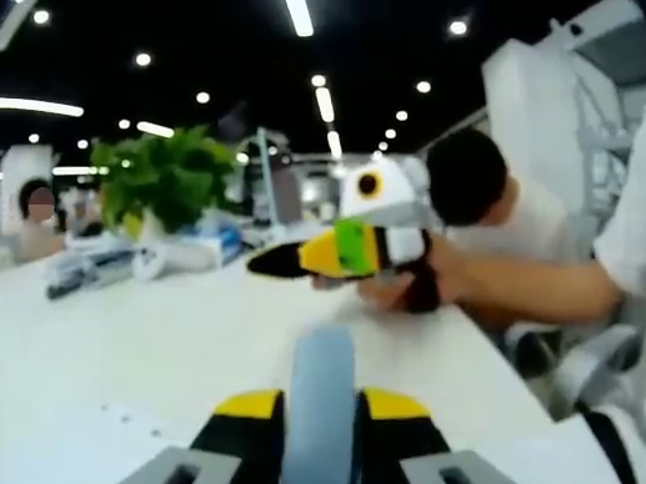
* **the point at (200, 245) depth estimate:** 16.1 inches
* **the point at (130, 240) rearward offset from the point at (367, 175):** 7.8 inches
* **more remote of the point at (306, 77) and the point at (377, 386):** The point at (306, 77)
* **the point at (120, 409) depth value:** 3.8 inches
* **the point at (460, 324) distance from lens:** 8.4 inches
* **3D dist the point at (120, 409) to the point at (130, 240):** 17.9 inches
